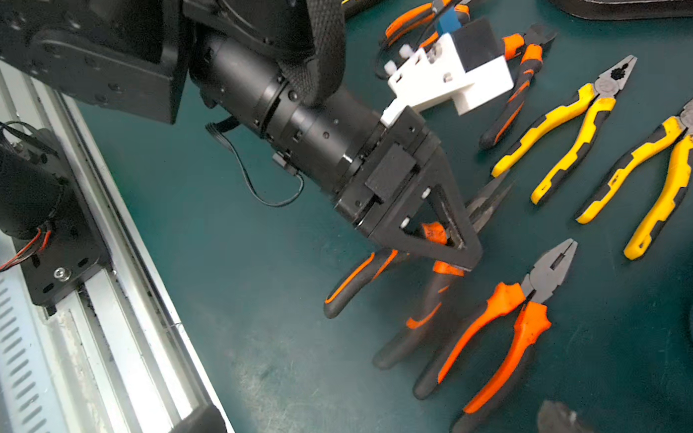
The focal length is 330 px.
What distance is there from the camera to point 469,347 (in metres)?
0.248

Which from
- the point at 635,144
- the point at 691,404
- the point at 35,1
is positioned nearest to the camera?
the point at 35,1

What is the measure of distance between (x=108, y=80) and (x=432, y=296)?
229 millimetres

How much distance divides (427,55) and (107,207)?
349 millimetres

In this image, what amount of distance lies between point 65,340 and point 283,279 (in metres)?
0.203

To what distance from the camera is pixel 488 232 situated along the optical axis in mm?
285

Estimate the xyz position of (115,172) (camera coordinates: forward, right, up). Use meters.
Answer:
(0.390, -0.251, 0.044)

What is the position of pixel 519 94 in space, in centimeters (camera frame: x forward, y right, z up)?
(32.9, 17.3, 11.3)

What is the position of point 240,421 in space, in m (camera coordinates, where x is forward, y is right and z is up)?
(0.255, -0.081, -0.148)

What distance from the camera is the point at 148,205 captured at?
36.2 cm

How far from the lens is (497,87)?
20.1cm

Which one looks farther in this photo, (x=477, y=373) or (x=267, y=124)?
(x=477, y=373)

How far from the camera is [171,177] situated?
0.372m

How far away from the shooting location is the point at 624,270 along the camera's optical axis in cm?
25.1

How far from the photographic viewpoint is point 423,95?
206mm

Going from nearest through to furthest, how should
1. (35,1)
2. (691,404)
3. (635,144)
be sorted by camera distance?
1. (35,1)
2. (691,404)
3. (635,144)

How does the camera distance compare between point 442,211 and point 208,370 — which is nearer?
point 442,211

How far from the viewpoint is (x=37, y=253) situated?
1.117 feet

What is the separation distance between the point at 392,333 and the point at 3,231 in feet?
1.218

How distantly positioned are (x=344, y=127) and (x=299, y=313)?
16.3 centimetres

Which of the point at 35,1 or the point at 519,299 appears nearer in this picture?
the point at 35,1

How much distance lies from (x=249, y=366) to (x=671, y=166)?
39.1 cm

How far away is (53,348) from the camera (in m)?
0.311
